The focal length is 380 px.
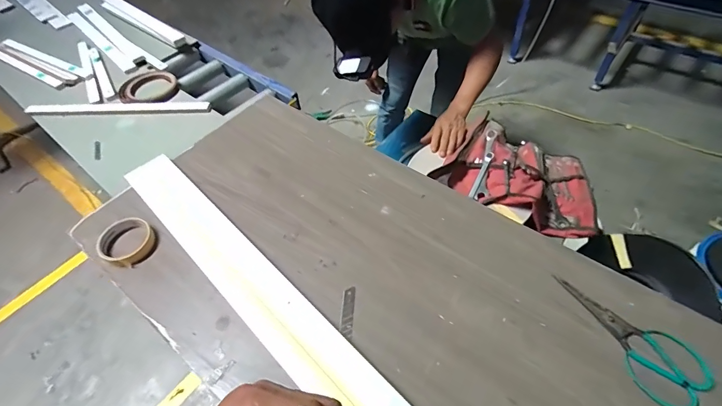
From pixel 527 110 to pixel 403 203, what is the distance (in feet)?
6.02

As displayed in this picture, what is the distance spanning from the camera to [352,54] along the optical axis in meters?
0.95

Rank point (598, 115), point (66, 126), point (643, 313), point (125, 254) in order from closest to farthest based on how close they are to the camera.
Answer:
point (643, 313)
point (125, 254)
point (66, 126)
point (598, 115)

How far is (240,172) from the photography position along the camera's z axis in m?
0.77

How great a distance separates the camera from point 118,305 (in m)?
1.55

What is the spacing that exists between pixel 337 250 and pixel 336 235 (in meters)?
0.03

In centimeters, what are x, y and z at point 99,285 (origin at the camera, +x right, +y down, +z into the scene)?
(-109.4, 34.4, 161.0)

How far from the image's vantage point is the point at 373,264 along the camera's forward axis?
24.59 inches

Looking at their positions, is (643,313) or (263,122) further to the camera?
(263,122)

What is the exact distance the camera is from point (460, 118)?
1067 millimetres

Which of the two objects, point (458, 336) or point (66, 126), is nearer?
point (458, 336)

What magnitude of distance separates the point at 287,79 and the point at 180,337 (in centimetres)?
195.5

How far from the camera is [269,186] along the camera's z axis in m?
0.74

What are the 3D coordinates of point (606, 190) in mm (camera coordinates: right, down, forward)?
(1103, -57, 1730)

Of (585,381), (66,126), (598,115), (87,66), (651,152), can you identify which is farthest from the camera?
(598,115)

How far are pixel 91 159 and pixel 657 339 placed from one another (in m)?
1.56

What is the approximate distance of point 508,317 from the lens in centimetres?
55.3

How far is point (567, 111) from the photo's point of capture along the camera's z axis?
2.31 m

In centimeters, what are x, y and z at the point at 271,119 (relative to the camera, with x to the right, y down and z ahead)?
(-19.0, -17.7, 81.5)

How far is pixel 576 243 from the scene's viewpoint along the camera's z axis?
106.3 centimetres

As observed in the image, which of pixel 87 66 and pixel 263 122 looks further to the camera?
pixel 87 66

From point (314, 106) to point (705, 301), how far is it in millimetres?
1882

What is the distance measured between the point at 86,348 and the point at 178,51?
1256mm
